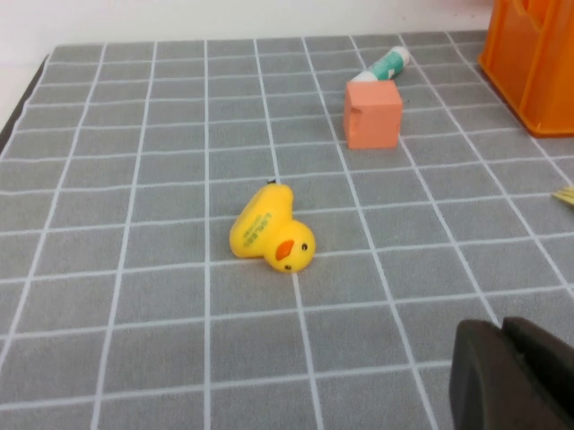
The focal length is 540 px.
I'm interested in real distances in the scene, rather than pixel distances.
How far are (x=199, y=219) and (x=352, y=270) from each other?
10.5 centimetres

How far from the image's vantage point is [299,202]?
1.197 ft

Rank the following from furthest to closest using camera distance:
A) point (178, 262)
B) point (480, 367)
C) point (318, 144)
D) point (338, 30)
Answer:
point (338, 30) → point (318, 144) → point (178, 262) → point (480, 367)

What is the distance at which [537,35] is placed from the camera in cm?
40.5

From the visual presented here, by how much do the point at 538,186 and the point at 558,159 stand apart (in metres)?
0.042

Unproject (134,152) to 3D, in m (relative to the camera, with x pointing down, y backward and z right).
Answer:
(-0.053, -0.412, -0.113)

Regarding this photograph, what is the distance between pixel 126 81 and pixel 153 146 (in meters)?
0.118

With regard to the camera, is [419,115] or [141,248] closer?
[141,248]

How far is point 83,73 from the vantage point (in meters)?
0.517

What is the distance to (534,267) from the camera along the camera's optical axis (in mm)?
318

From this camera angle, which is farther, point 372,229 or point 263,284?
point 372,229

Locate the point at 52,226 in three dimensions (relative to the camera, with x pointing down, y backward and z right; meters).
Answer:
(0.002, -0.347, -0.147)

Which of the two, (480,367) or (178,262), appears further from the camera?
(178,262)

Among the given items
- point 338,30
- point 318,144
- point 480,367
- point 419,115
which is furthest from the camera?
point 338,30

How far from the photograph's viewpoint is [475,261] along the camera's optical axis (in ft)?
1.057

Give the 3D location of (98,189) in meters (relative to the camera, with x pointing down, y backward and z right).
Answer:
(-0.023, -0.377, -0.129)

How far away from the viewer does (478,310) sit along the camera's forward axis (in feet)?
0.962

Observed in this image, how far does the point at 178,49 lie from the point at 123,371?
0.387m

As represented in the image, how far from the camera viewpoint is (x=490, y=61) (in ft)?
1.618

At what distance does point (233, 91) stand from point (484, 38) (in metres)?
0.282

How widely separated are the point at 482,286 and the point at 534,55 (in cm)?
20.1

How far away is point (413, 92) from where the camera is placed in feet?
1.589

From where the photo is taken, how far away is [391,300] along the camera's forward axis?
0.979 feet
